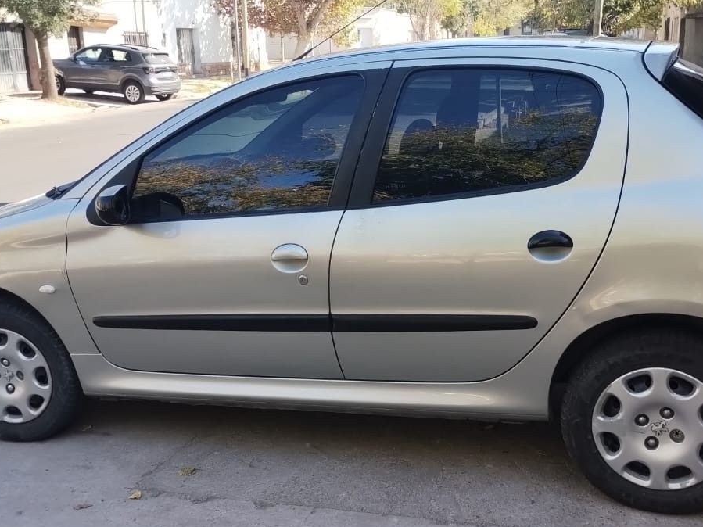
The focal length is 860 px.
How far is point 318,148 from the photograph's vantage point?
3569 mm

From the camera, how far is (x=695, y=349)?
3008 mm

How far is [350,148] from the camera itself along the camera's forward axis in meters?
3.47

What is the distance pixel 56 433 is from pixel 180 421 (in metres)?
0.56

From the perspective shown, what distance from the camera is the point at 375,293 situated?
10.9 feet

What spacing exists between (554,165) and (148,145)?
173 cm

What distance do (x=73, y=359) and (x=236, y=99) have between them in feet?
4.53

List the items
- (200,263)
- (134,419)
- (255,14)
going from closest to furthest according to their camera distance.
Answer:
(200,263) → (134,419) → (255,14)

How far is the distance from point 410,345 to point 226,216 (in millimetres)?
934

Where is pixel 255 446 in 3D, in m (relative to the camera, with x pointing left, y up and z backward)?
(0.44, -0.84, -3.95)

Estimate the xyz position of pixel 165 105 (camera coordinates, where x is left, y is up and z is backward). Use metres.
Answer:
(5.66, 4.80, -26.62)

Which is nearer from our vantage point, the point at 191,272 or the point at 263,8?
the point at 191,272

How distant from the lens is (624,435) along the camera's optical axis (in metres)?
3.13

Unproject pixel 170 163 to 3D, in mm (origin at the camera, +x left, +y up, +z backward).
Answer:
(779, 433, -3759)

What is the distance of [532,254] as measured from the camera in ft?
10.2

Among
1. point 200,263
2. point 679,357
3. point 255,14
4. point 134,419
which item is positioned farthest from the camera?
point 255,14

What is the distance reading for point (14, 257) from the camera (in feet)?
12.7

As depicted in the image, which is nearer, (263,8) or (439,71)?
(439,71)

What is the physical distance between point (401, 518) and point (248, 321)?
99 centimetres

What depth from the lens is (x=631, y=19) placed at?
31500 millimetres

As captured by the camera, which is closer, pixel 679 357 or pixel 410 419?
pixel 679 357

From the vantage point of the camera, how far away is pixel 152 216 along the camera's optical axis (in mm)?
3679

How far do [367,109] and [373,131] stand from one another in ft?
0.34
